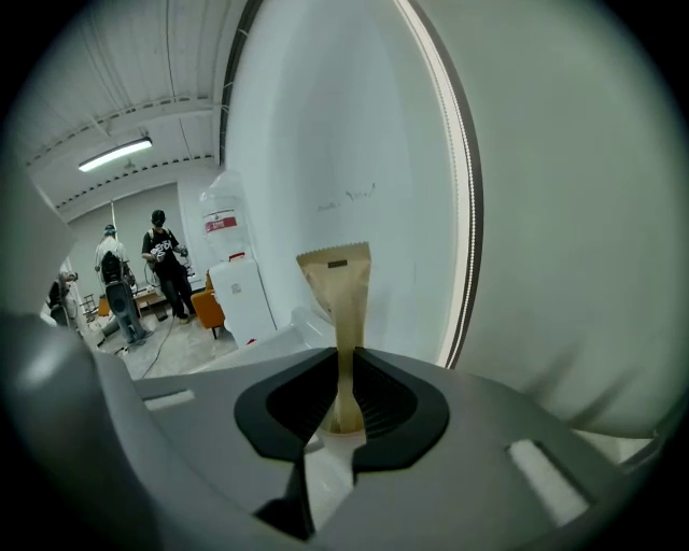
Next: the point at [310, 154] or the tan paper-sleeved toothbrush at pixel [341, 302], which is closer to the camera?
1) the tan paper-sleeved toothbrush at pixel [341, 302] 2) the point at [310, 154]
1) the tan paper-sleeved toothbrush at pixel [341, 302]
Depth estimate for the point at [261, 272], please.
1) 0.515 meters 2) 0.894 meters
2) 0.894 meters
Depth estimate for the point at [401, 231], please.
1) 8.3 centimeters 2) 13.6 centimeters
2) 13.6 centimeters
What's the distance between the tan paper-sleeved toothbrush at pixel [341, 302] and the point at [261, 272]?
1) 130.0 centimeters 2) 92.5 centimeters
2) 92.5 centimeters
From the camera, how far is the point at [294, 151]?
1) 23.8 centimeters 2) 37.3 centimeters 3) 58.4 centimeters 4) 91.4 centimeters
1) 23.8 centimeters
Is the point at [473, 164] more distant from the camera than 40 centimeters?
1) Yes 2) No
2) No
